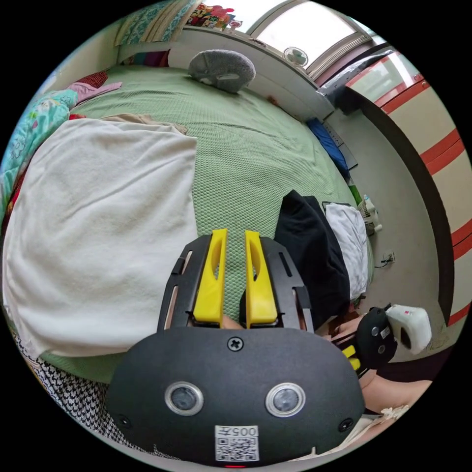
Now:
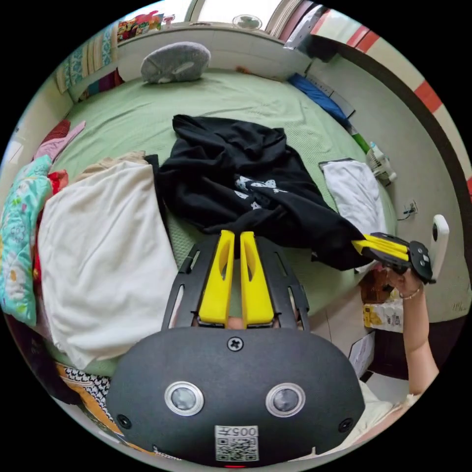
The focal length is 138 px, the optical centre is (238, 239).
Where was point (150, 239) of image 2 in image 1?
[177, 213]
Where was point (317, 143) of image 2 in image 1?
[323, 185]
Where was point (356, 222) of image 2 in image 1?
[346, 258]
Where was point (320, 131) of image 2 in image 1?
[325, 175]
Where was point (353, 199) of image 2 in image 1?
[347, 238]
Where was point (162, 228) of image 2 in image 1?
[192, 208]
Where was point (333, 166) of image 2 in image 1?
[334, 207]
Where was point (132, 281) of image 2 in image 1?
[140, 258]
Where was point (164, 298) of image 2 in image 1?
hidden
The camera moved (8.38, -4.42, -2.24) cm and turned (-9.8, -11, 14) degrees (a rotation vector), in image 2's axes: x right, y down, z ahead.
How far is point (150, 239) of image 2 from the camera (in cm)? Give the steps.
Same point in image 1: (177, 213)
Lens distortion: too large to triangulate
Depth ≈ 19.0 cm
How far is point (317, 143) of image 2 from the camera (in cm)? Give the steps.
Same point in image 1: (323, 185)
Lens distortion: too large to triangulate
Depth ≈ 46.0 cm
